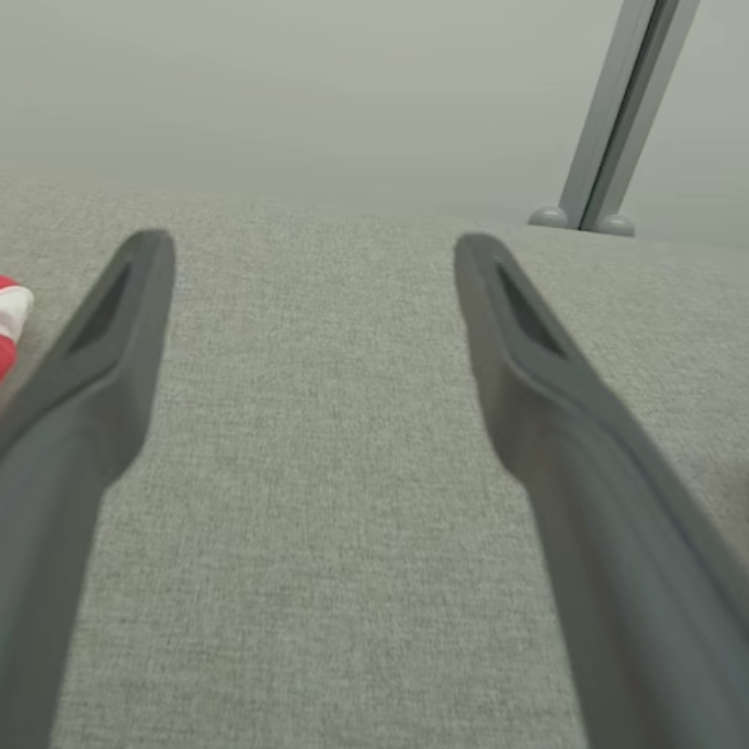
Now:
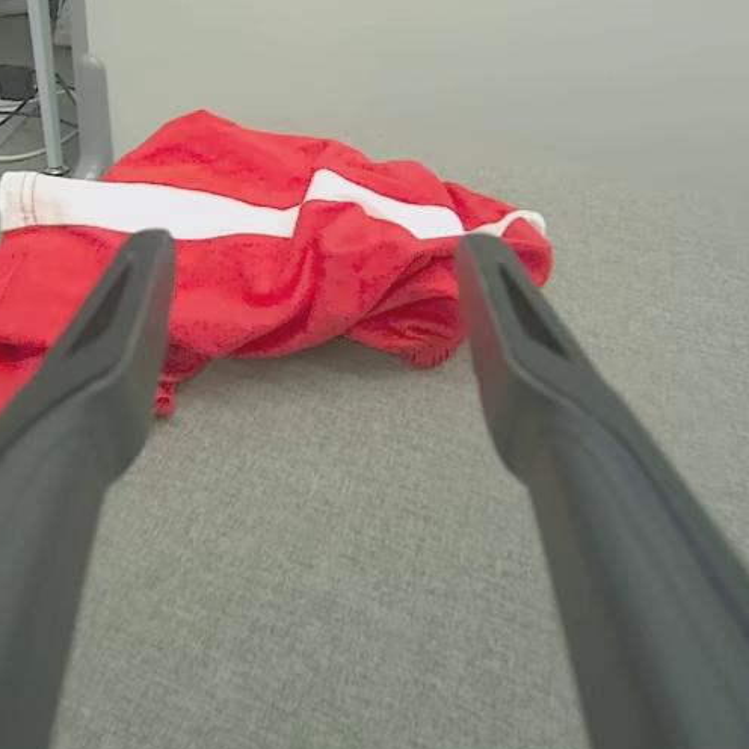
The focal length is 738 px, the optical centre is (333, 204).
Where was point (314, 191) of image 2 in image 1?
out of view
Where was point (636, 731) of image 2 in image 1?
on the gripper
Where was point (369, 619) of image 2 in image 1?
out of view
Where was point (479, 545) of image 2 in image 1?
out of view
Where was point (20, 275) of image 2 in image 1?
out of view
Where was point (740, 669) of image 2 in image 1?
on the gripper
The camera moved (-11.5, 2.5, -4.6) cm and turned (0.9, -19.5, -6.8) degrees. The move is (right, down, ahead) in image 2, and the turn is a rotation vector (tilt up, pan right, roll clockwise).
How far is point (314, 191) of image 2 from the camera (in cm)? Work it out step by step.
Same point in image 1: out of view, so can't triangulate
Depth by eye ≈ 31.6 cm
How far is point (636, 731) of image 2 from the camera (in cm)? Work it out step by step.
Same point in image 1: it moves with the camera, so can't triangulate
Depth by eye ≈ 5.2 cm
